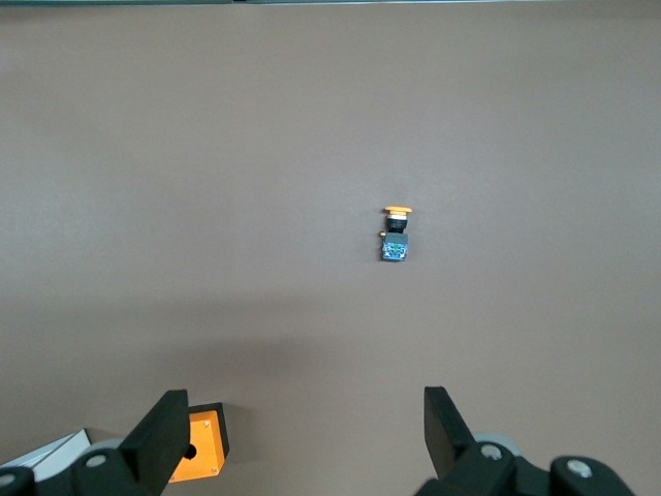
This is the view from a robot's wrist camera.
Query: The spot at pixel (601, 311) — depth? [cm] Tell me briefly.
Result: Roughly 59.7 cm from the viewpoint.
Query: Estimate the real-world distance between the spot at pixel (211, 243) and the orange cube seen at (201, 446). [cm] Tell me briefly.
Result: Somewhere around 28.2 cm.
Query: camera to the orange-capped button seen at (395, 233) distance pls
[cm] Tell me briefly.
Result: 56.7 cm from the camera.
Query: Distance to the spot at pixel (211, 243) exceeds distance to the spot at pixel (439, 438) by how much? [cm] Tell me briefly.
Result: About 46.8 cm.
